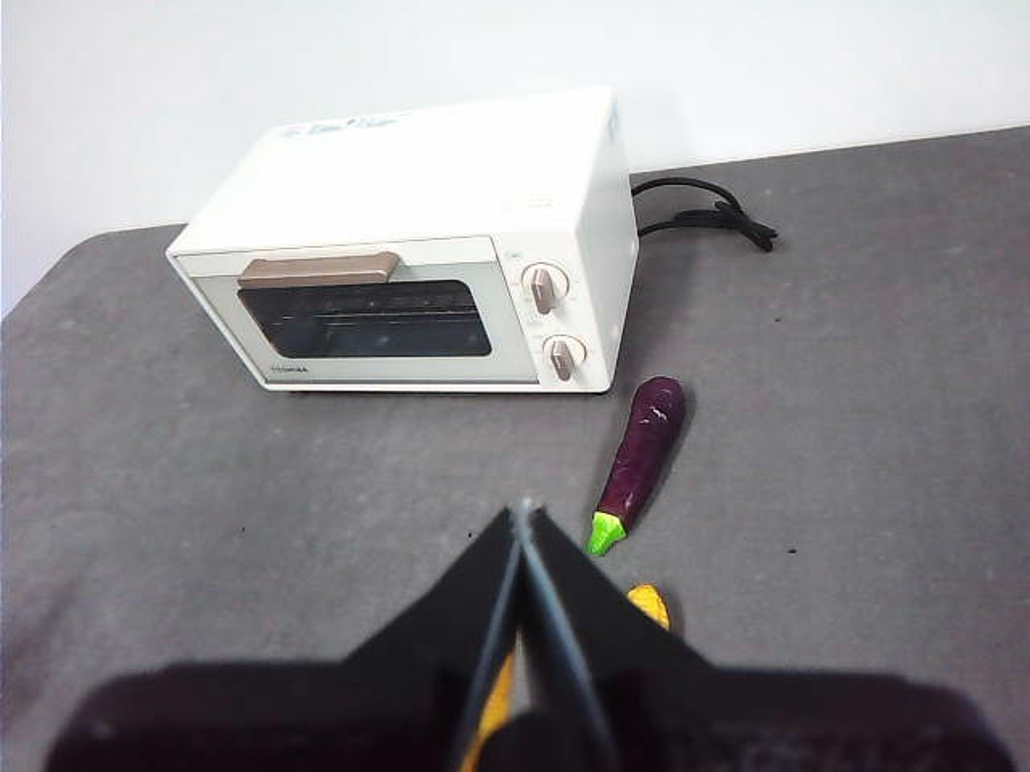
Query: Quick one: is the oven under 6.8 in wide?
(1) Yes
(2) No
Result: (2) No
Query: Tell me how long the oven is, end to end.
(1) 24.7 in
(2) 16.1 in
(3) 37.7 in
Result: (2) 16.1 in
Query: Please report the distance between the lens and the oven.
(1) 21.7 in
(2) 14.8 in
(3) 10.0 in
(4) 32.0 in
Result: (1) 21.7 in
